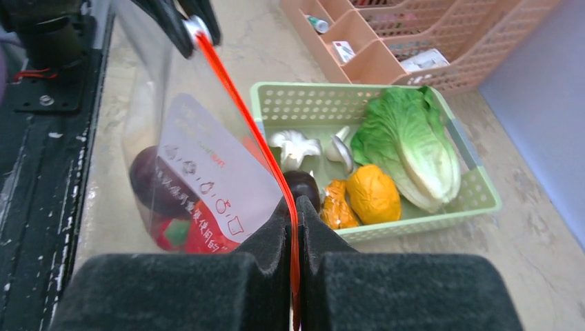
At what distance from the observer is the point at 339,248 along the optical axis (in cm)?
8.2

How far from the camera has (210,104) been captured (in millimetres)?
172

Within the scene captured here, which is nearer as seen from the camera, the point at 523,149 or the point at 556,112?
the point at 556,112

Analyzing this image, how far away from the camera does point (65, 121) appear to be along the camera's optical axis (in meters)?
0.379

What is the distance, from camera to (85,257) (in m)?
0.311

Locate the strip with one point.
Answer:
[259, 137]

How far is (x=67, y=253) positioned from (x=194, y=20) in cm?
29.6

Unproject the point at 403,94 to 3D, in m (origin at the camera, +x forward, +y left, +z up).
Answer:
(0.419, -0.148, 0.106)

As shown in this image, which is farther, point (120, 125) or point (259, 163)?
point (120, 125)

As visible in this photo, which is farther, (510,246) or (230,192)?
(510,246)

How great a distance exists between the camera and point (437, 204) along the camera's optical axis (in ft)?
1.240

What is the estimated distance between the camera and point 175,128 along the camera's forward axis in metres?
0.192

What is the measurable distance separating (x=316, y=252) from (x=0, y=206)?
0.394m

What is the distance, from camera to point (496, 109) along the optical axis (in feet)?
1.996

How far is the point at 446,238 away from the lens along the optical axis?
421mm

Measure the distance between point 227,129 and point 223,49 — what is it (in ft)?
1.346

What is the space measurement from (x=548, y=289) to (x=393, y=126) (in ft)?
1.054

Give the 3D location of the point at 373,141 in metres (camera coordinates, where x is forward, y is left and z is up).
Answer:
(0.430, -0.109, 0.041)
